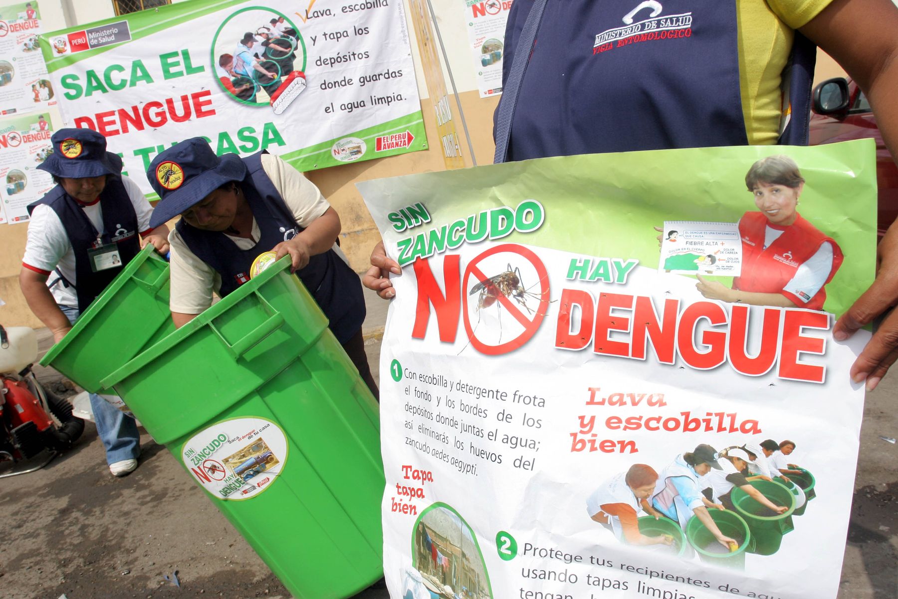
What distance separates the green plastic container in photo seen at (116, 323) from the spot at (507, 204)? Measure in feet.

approx. 4.9 feet

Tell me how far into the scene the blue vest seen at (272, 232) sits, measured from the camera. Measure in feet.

approx. 8.4 feet

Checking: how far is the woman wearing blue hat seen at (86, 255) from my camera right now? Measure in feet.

approx. 11.2 feet

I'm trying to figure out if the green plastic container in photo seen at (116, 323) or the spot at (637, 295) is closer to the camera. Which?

the spot at (637, 295)

